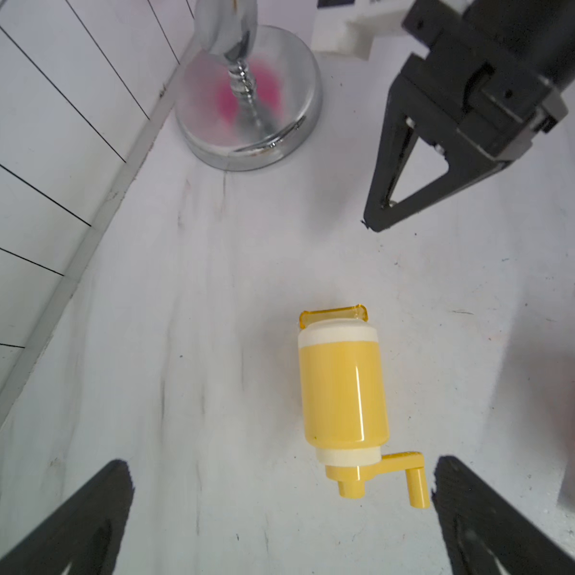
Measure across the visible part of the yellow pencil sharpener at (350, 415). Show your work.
Real size ≈ 4.5 cm
Endpoints: (305, 432), (385, 402)
Size in the image = √((385 - 305)² + (432 - 402)²) = 85 px
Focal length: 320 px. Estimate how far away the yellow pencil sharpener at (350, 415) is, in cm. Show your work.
Depth = focal length × real size / size in the image = 320 × 4.5 / 85 = 16.9 cm
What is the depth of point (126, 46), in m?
0.308
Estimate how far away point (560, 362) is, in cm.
22.1
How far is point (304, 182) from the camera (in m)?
0.287
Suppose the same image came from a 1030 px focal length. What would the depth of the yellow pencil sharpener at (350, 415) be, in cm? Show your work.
Depth = focal length × real size / size in the image = 1030 × 4.5 / 85 = 54.5 cm
